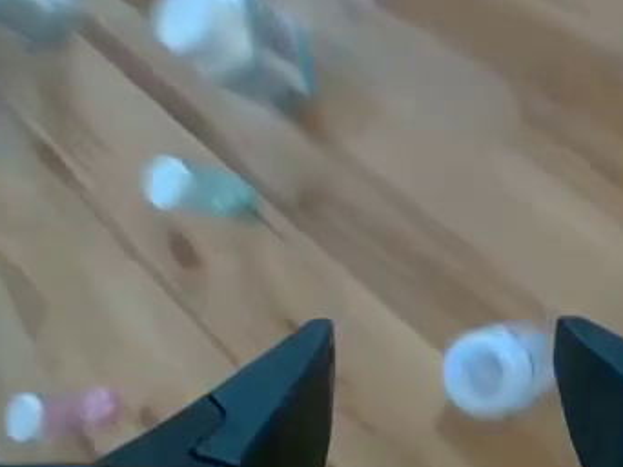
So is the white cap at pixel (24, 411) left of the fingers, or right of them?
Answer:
left
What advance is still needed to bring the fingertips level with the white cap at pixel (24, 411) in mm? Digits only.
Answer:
199
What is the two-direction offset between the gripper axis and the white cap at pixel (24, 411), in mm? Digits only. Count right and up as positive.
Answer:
[-237, -165]
